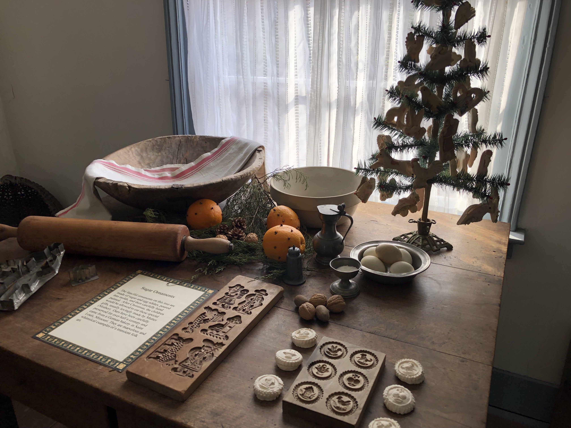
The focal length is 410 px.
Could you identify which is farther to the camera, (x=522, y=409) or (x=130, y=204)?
(x=522, y=409)

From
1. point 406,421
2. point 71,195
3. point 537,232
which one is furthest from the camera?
point 71,195

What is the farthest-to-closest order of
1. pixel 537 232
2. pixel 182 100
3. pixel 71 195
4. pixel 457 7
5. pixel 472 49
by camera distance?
pixel 71 195, pixel 182 100, pixel 537 232, pixel 457 7, pixel 472 49

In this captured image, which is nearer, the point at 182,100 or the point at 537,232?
the point at 537,232

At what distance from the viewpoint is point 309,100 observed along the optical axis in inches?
61.1

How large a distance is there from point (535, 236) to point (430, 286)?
70 cm

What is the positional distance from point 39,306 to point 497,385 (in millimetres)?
1612

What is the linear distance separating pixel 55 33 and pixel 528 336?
2488mm

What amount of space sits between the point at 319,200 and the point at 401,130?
28 cm

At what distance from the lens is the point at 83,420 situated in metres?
0.73

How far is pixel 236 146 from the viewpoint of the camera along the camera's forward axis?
134 cm

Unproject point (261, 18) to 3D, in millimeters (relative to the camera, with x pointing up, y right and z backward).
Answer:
(734, -90, -1527)

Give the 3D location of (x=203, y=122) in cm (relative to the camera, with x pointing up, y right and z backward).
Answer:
(40, -36, -177)

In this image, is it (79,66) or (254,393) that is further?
(79,66)

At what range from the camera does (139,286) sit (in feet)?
3.02

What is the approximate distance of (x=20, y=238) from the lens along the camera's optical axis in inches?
40.7

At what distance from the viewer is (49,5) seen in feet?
6.45

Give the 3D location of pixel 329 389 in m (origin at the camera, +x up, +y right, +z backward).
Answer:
(-0.26, 0.06, -0.59)

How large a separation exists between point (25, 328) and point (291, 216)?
0.64 metres

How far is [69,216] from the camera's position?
3.76ft

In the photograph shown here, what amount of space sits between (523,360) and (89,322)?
4.95ft

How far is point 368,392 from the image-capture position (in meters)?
0.58

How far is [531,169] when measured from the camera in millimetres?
1318
